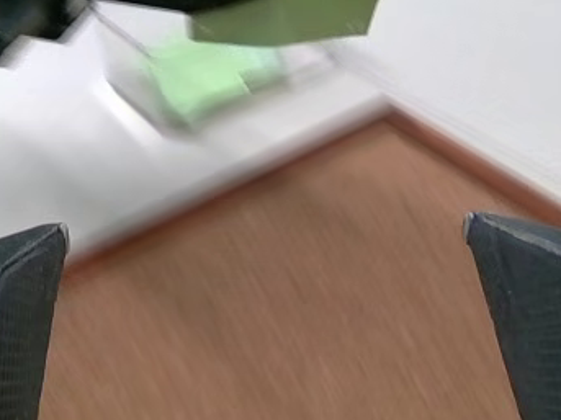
Between the surface at column 228, row 259 and the surface at column 342, row 67, the nearer to the camera turns out to be the surface at column 228, row 259.
Seen from the camera, of the surface at column 152, row 71 and the surface at column 331, row 22 the further one is the surface at column 152, row 71.
The camera is separated from the surface at column 522, row 332 by 9.2 centimeters.
Measured from the camera, the surface at column 282, row 268 is 29.6 centimeters away.
The z-distance from the camera to the surface at column 313, row 265 is 29.8 centimeters.
As the crow flies, the surface at column 313, row 265 to the surface at column 522, row 332 is 20.7 centimeters.
